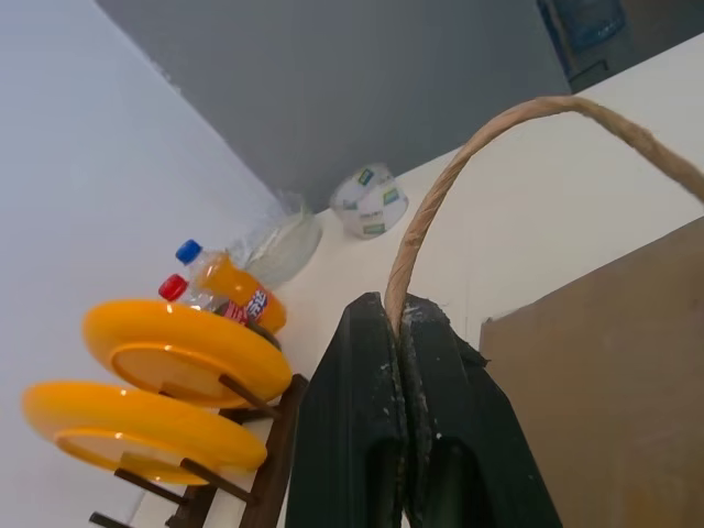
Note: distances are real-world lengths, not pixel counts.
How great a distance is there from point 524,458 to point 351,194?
0.535m

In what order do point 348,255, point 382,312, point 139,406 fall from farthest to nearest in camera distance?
point 348,255, point 139,406, point 382,312

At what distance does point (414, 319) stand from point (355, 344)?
1.2cm

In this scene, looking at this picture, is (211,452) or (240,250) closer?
(211,452)

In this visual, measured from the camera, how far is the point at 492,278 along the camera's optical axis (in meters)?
0.398

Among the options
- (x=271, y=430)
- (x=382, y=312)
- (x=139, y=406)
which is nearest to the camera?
(x=382, y=312)

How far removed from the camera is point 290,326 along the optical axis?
0.559 m

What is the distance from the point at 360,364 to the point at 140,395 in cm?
26.5

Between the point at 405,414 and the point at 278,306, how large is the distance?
517 mm

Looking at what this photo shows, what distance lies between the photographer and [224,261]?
0.524m

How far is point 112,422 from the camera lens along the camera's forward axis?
0.285m

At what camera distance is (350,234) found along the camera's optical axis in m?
0.629

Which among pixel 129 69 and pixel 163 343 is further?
pixel 129 69

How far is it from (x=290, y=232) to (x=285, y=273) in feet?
0.202

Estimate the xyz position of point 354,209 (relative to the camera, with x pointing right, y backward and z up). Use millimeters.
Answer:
(3, -560, 71)

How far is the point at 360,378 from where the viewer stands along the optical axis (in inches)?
2.58

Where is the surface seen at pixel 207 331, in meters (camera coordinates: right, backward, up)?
(-0.111, -0.333, -0.051)

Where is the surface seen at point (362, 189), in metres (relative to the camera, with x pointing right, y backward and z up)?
(0.013, -0.570, 0.099)

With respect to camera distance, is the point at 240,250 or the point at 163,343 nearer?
the point at 163,343

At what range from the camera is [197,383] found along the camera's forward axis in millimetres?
401

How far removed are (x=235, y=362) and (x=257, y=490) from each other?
4.59 inches

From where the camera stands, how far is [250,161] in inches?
31.99

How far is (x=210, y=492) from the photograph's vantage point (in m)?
0.422
